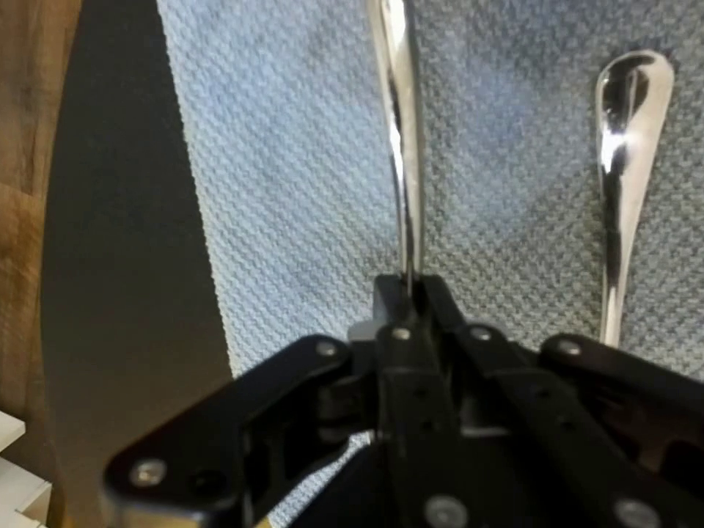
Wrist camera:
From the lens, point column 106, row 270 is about 25 centimeters away.
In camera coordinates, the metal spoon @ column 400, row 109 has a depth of 16 centimeters.
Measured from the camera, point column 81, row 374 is 28 centimeters away.
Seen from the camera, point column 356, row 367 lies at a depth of 12 centimeters.
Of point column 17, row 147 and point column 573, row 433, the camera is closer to point column 573, row 433.
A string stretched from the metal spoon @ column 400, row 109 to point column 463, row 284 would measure 8 centimeters.
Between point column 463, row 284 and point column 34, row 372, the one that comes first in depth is point column 463, row 284.
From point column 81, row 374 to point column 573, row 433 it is 27 centimeters.
